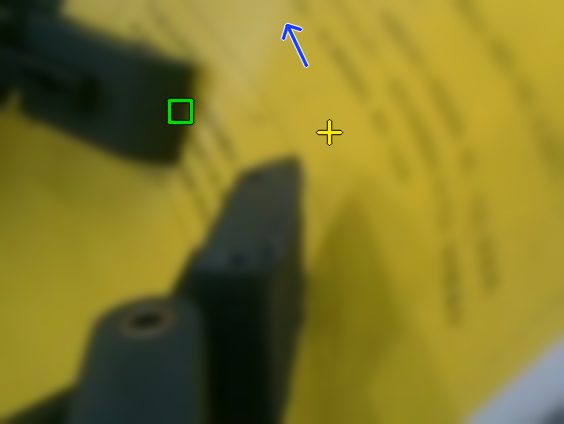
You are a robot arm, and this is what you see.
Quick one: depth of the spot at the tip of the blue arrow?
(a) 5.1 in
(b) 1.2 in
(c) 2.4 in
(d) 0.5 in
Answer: (a)
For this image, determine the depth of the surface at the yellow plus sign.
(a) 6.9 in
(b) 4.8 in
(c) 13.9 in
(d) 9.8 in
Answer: (b)
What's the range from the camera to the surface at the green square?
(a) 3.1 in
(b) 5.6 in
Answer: (b)
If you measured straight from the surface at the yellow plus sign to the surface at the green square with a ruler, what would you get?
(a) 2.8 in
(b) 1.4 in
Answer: (b)
